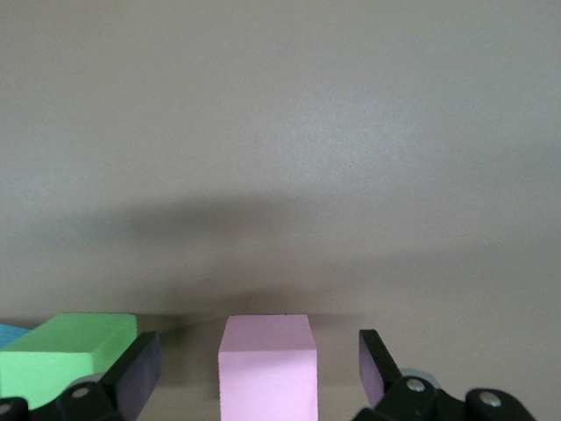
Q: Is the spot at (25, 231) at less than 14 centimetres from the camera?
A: Nope.
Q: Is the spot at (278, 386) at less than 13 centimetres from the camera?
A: Nope.
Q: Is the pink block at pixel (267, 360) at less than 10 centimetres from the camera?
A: Nope.
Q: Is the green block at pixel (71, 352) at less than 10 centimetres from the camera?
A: Nope.
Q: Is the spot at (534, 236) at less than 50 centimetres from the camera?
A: Yep.
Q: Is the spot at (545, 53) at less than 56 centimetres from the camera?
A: Yep.
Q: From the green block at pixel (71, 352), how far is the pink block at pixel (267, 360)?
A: 12.1 centimetres.
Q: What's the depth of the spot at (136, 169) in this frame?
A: 25.2 centimetres.
